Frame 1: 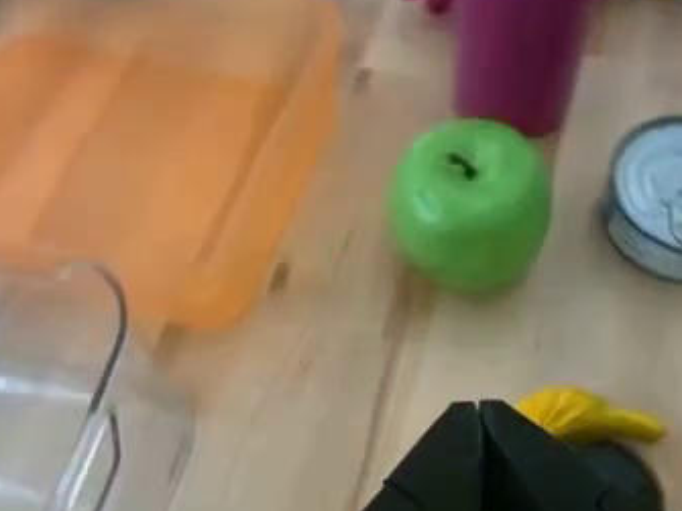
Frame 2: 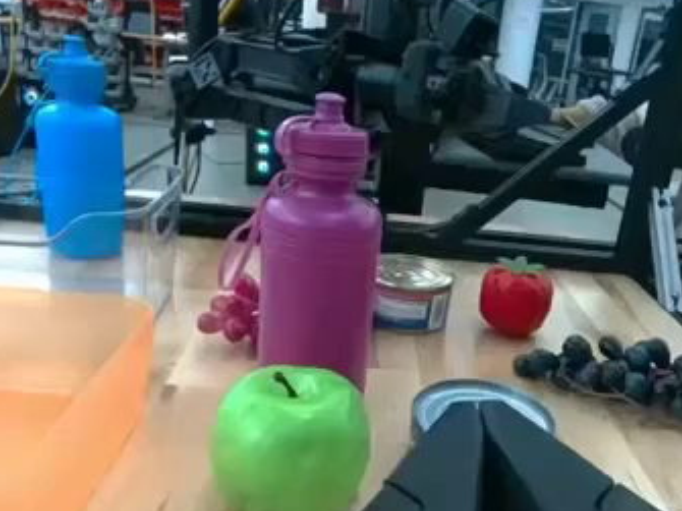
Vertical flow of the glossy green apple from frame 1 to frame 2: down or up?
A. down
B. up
A
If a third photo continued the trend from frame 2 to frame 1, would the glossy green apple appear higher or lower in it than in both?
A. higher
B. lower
A
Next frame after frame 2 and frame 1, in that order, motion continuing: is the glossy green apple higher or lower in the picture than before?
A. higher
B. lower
A
